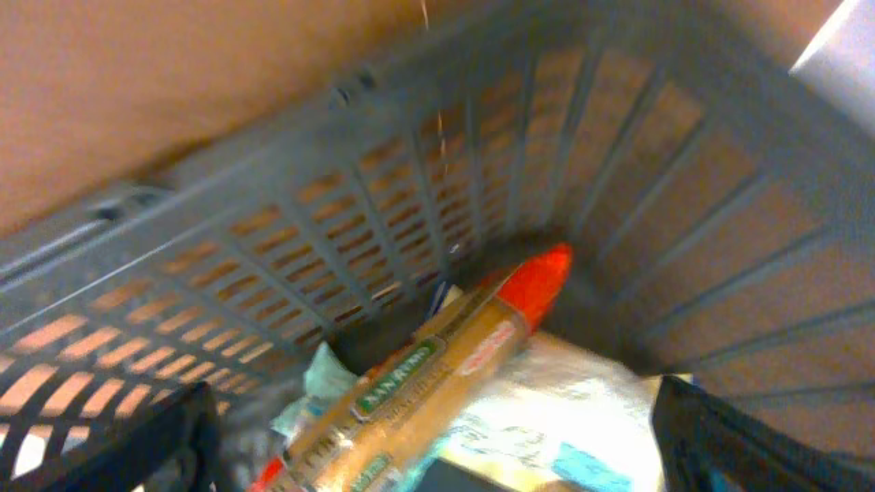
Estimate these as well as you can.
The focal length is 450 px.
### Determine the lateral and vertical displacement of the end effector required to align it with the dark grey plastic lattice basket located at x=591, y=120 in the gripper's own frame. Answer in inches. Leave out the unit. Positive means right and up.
3.8, 0.8

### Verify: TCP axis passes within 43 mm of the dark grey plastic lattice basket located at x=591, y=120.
Nope.

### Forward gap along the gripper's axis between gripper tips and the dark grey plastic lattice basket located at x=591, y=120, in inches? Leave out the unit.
8.4

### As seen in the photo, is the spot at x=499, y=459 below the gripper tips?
Yep.

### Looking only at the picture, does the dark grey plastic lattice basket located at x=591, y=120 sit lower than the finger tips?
Nope.

